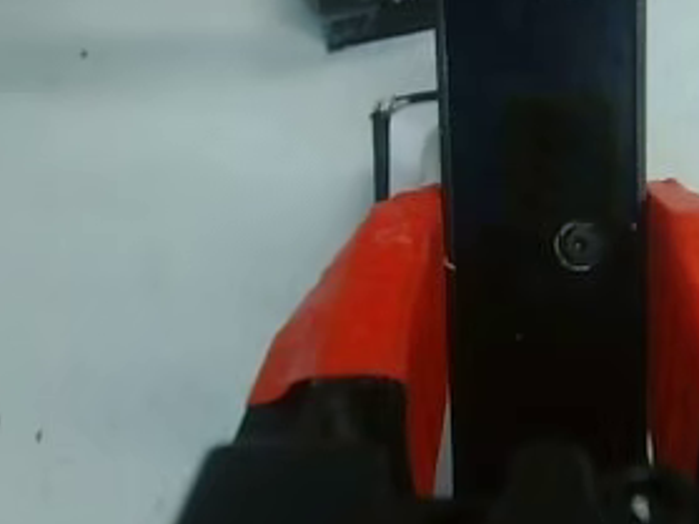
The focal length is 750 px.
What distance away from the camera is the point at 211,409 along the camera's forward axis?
6.51 inches

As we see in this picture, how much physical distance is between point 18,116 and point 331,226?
8.8 centimetres

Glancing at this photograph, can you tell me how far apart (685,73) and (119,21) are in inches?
5.75

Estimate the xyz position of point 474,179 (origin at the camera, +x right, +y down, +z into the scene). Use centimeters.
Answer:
(1.8, -1.2, 10.8)

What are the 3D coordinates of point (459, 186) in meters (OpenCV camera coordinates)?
(0.016, -0.011, 0.108)

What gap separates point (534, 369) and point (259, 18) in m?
0.13

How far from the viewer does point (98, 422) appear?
17.2cm

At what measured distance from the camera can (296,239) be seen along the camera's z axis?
0.18 m

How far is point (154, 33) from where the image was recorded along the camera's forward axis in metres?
0.21

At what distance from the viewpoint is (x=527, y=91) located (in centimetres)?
10.3

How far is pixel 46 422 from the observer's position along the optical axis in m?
0.18

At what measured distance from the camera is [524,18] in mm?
102

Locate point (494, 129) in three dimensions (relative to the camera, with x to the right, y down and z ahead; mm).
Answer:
(20, -19, 106)

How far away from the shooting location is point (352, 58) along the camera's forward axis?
19.3 centimetres

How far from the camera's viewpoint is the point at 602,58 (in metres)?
0.10

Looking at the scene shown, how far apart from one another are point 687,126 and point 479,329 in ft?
0.27
